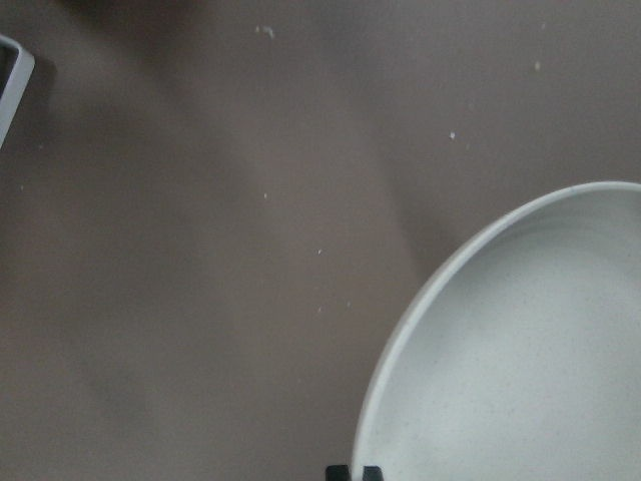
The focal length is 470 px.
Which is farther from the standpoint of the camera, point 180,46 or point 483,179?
point 483,179

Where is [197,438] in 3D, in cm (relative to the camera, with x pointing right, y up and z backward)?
(-7.1, -11.3, -26.9)

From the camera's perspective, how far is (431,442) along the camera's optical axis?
0.175 m

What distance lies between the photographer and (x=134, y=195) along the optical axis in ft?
0.862

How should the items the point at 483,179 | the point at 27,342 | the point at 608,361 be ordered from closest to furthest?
the point at 608,361 < the point at 27,342 < the point at 483,179

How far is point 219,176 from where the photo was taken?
269 millimetres

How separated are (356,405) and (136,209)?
172mm

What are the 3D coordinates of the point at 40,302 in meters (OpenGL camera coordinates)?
(-0.155, -0.033, -0.257)

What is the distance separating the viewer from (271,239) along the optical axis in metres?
0.273

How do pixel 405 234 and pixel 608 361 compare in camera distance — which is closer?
pixel 608 361

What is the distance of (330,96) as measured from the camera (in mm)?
276

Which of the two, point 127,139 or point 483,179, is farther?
point 483,179

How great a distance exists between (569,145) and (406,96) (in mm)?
112

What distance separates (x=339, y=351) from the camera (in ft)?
0.918

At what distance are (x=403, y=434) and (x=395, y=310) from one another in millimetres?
117

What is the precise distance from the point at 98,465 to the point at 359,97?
260mm

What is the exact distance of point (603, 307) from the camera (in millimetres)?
193

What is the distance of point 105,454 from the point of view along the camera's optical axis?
263mm

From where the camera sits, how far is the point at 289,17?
10.72 inches

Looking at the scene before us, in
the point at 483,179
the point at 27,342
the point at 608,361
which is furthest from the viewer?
the point at 483,179

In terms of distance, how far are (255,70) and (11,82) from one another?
0.421ft

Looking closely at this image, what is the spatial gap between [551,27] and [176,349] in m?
0.303

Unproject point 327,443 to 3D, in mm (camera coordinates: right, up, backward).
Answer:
(4, -120, -280)
